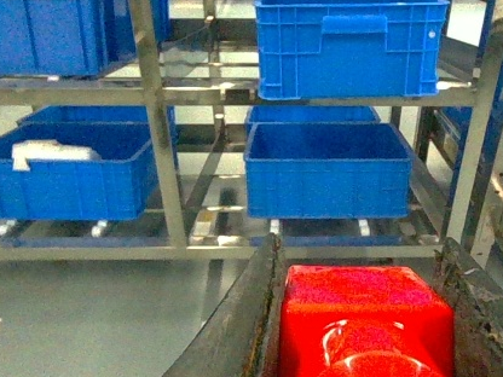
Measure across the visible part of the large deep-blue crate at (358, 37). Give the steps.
Actual size ≈ 30.6 cm
Edges: (257, 40), (438, 36)
Size in the image = √((438 − 257)² + (40 − 36)²) = 181 px
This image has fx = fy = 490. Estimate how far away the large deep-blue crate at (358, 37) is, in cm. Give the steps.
Distance = focal length × actual size / size in the image = 490 × 30.6 / 181 = 82.8 cm
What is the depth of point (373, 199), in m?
1.25
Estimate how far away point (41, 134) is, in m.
1.45
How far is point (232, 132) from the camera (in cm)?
186.4
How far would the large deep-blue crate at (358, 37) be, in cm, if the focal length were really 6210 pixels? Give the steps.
Distance = focal length × actual size / size in the image = 6210 × 30.6 / 181 = 1049.9 cm
